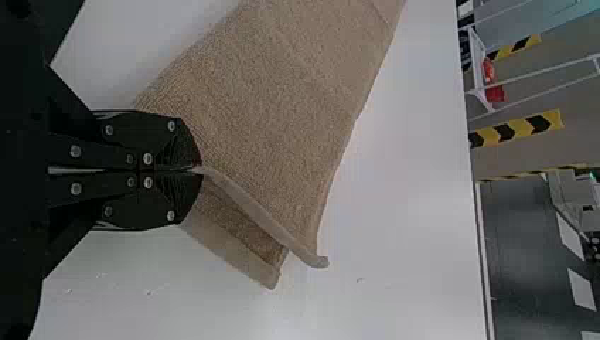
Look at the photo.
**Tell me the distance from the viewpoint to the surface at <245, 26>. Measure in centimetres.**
27.1 centimeters

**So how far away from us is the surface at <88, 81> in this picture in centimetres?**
18.4 centimeters

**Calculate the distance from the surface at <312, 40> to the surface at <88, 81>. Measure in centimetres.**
22.1 centimeters

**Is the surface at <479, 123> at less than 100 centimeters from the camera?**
no

